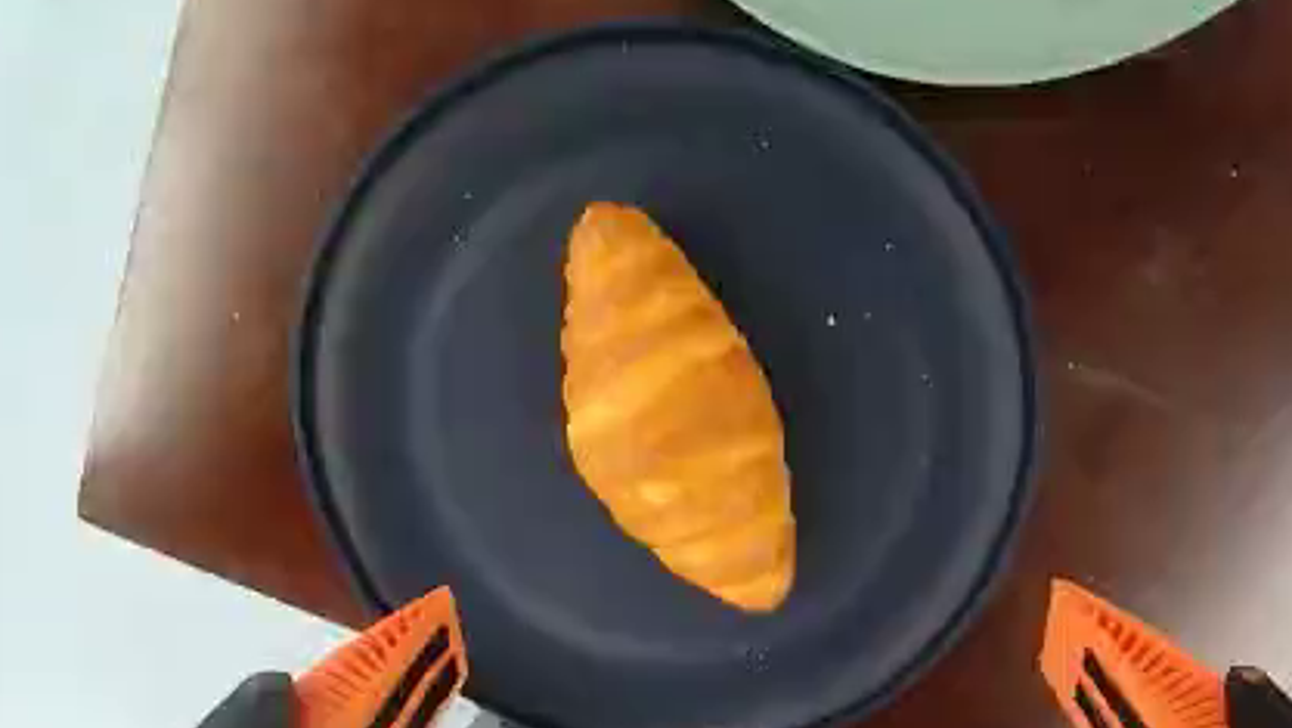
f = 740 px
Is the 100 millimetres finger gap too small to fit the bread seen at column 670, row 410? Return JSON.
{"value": false}
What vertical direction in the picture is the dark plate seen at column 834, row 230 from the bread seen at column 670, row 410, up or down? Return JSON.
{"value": "up"}
